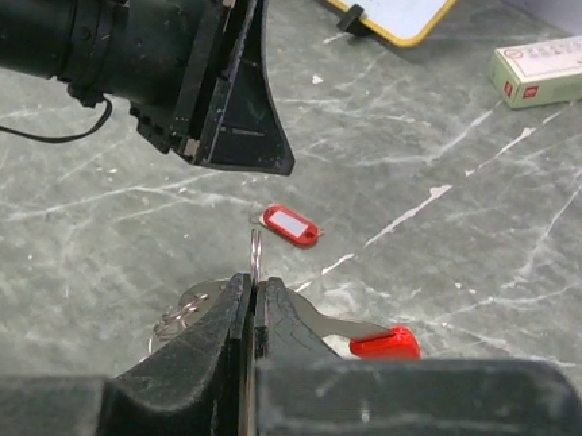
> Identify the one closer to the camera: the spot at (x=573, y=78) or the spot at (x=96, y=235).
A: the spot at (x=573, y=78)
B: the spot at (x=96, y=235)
B
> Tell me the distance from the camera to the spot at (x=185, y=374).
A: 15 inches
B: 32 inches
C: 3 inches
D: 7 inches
C
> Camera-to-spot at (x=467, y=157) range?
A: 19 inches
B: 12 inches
A
